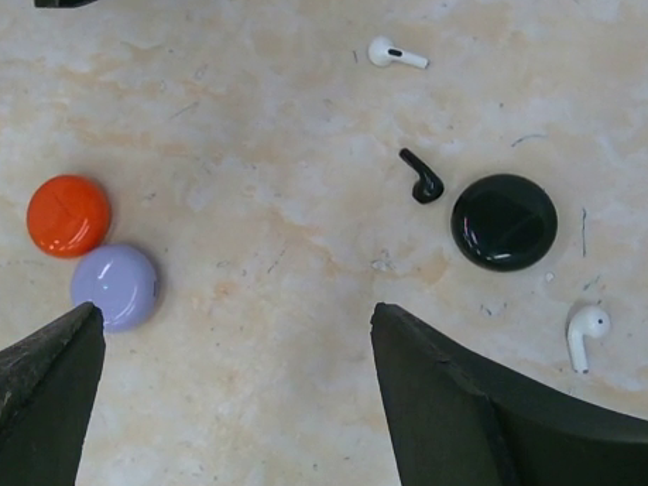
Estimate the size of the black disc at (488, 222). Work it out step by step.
True size ≈ 4.9 cm
Opposite edges: (451, 222), (556, 222)
Apparent size = 556 − 451 = 105 px
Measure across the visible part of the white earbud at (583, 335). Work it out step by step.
True size ≈ 3.0 cm
Opposite edges: (570, 362), (599, 306)
Apparent size = √((599 − 570)² + (362 − 306)²) = 63 px
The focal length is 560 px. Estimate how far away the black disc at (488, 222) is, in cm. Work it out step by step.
Depth = focal length × true size / apparent size = 560 × 4.9 / 105 = 26.1 cm
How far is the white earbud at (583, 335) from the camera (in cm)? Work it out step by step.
Depth = focal length × true size / apparent size = 560 × 3.0 / 63 = 26.7 cm
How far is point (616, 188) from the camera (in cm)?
27.7
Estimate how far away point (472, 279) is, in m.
0.285
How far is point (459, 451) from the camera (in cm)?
9.1
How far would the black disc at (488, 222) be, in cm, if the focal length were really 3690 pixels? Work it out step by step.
Depth = focal length × true size / apparent size = 3690 × 4.9 / 105 = 172.2 cm
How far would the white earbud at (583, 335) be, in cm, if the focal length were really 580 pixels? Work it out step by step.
Depth = focal length × true size / apparent size = 580 × 3.0 / 63 = 27.6 cm
